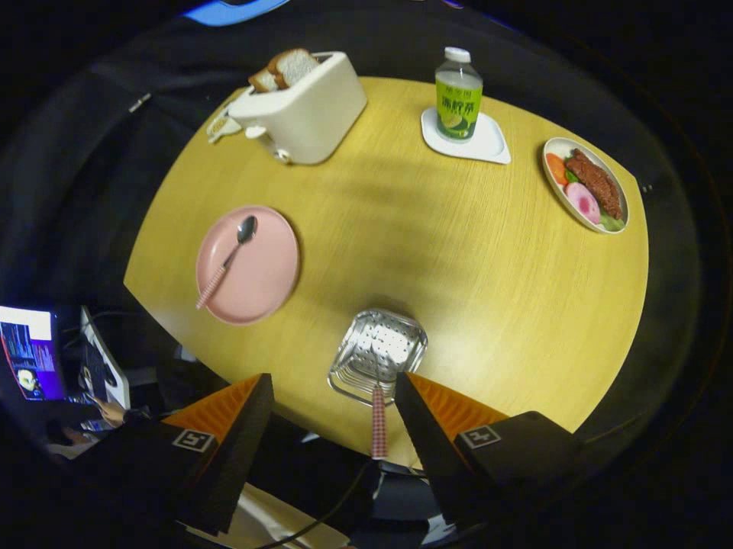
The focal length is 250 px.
For this image, is the spot at pixel [545, 226] less than 0.2 m away from the camera?

No

For this image, is the spot at pixel [485, 322] less than 0.12 m away from the camera?

No

For this image, is the spot at pixel [512, 149] less than 0.2 m away from the camera?

No

For this image, is the spot at pixel [237, 245] less than 0.8 m away from the camera?

Yes

For this image, is the spot at pixel [313, 352] less than 0.2 m away from the camera?

No

For this image, is the spot at pixel [292, 331] less than 0.2 m away from the camera?

No

how far away is the spot at pixel [194, 123] from the camera in this shot
(Unit: metres)

0.635 m

If you stretched a string from the spot at pixel [292, 331] straight to the spot at pixel [313, 352], how long would it be (metres)?

0.047 m

